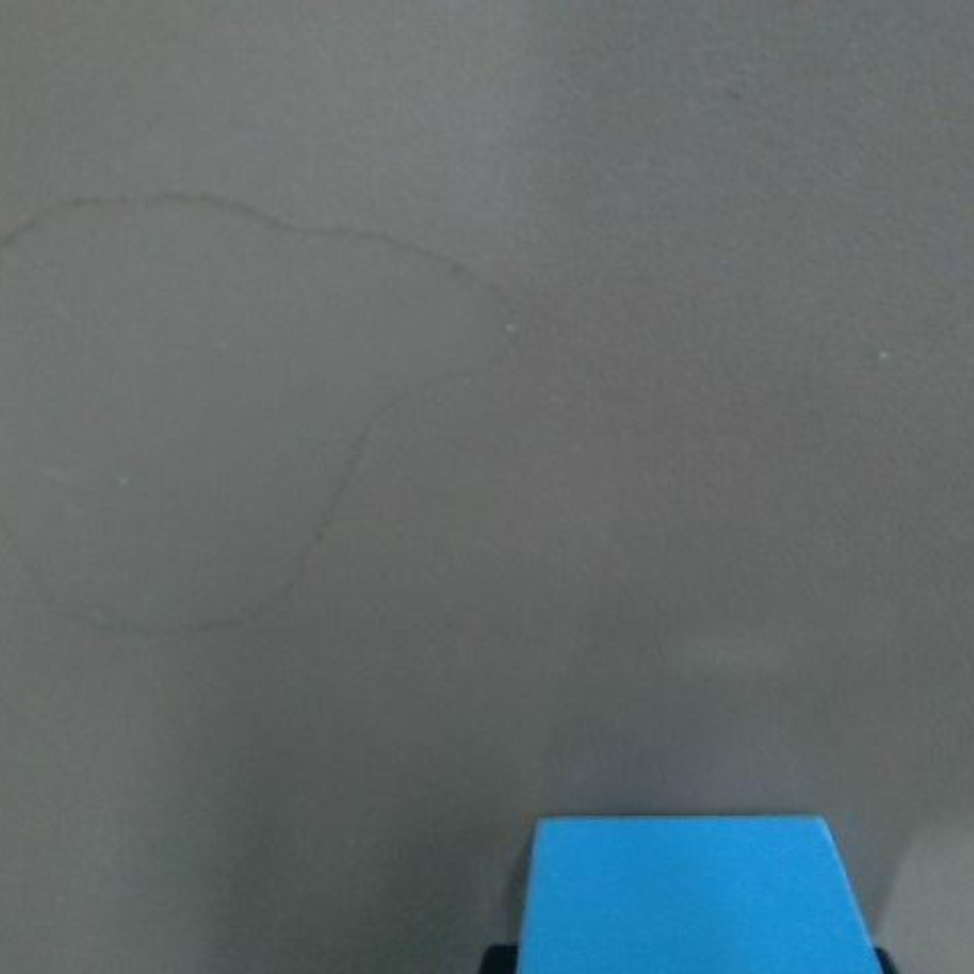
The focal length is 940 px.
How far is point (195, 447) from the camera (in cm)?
14.7
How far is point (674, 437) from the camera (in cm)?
14.6
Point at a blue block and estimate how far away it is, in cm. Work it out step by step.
Location: (632, 893)
Edges: (528, 894), (851, 894)
Size in the image = 851 − 528 = 323 px
Physical size ≈ 4.8 cm
Distance = focal length × physical size ÷ size in the image = 940 × 4.8 ÷ 323 = 14.0 cm
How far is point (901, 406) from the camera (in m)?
0.145
